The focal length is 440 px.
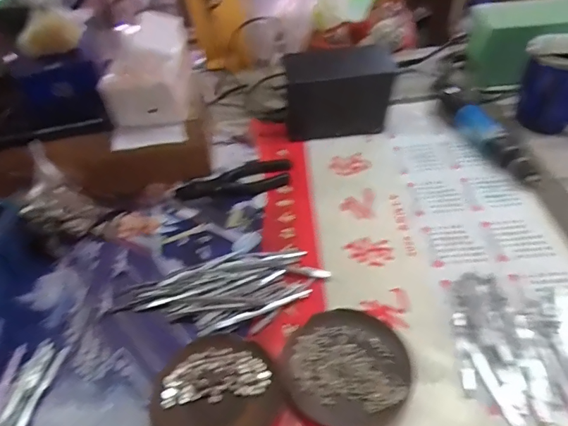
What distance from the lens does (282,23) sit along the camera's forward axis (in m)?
0.82

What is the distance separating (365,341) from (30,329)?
0.36 m

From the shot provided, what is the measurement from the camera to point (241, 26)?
0.85 m

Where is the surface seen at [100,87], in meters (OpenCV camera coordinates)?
(-0.216, -0.147, 0.519)

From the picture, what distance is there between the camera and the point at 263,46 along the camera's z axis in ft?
2.65

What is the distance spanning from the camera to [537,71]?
612 mm

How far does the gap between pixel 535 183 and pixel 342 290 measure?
0.969 ft

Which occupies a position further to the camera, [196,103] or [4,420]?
[196,103]

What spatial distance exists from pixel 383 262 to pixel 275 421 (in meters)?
0.22

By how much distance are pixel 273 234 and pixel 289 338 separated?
15.5 cm

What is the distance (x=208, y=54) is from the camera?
0.88 metres

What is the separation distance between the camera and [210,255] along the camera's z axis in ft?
1.76

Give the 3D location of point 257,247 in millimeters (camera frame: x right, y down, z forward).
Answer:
(-32, 42, 536)

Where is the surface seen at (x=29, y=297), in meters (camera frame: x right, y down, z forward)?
(-0.297, 0.099, 0.514)

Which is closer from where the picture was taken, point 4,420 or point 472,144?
point 4,420

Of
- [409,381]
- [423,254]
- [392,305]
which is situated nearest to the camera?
[409,381]

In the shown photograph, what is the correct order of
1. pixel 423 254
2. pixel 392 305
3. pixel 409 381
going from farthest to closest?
1. pixel 423 254
2. pixel 392 305
3. pixel 409 381

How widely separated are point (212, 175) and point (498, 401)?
1.445 ft

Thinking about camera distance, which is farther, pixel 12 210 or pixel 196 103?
pixel 196 103

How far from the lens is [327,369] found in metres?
0.41

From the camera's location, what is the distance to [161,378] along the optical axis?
407mm

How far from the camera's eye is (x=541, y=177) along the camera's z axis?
1.834 feet

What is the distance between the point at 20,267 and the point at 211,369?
32.1 centimetres
